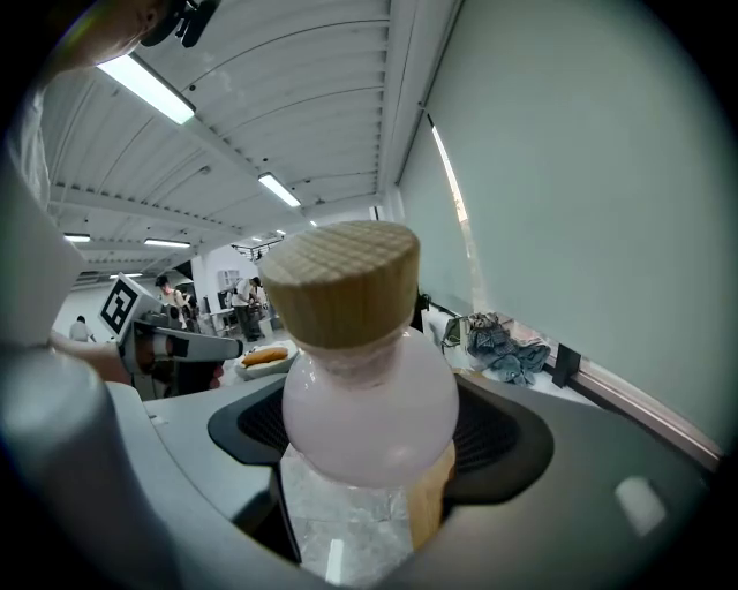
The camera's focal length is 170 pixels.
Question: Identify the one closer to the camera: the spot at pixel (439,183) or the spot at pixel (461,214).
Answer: spot at pixel (461,214)

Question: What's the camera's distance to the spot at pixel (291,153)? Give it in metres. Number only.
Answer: 1.92

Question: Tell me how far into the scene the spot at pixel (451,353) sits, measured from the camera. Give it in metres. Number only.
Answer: 1.36

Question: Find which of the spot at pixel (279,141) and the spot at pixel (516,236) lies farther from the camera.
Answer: spot at pixel (279,141)

